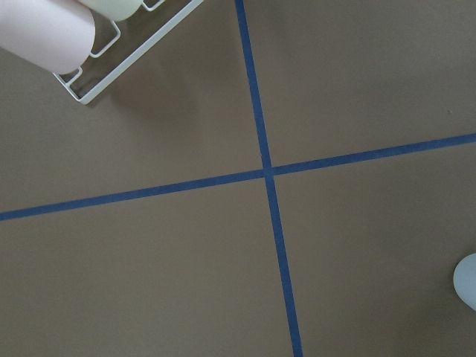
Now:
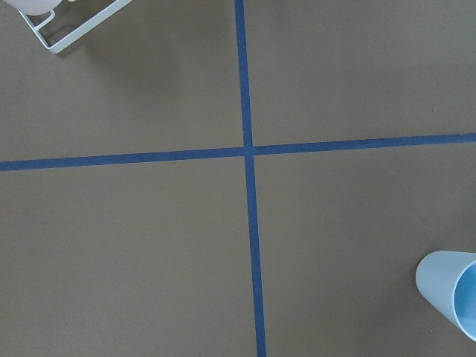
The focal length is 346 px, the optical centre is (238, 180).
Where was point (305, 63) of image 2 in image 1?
[313, 83]
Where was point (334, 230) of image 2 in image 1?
[362, 241]
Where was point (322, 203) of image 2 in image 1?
[346, 216]
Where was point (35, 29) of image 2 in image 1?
[66, 85]
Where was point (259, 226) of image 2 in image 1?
[286, 244]
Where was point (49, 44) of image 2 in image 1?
[79, 97]
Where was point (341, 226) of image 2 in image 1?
[368, 237]
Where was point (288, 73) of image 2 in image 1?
[298, 94]
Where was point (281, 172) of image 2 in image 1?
[302, 189]
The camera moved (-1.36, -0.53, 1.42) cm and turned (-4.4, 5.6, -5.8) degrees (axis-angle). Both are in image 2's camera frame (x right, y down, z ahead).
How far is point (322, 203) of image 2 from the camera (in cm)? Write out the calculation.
Same point in image 1: (346, 216)
Lens distortion: small
Without the rotation = (346, 216) rotated by (4.4, -5.6, 5.8) degrees = (307, 197)
Disparity in x = 307 − 322 = -15 px
Pixels from centre = 307 − 238 = 69 px
Depth = (focal length × move right − pixels from centre × move ahead) / disparity = (346 × (-1.36) − 69 × 1.42) / (-15) = (-470.56 − 97.98) / (-15) = -568.54 / (-15) = 37.9 cm
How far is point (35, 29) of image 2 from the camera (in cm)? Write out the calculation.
Same point in image 1: (66, 85)
Lens distortion: small
Without the rotation = (66, 85) rotated by (4.4, -5.6, 5.8) degrees = (29, 29)
Disparity in x = 29 − 35 = -6 px, too small to triangulate
Depth ≈ 36.7 cm
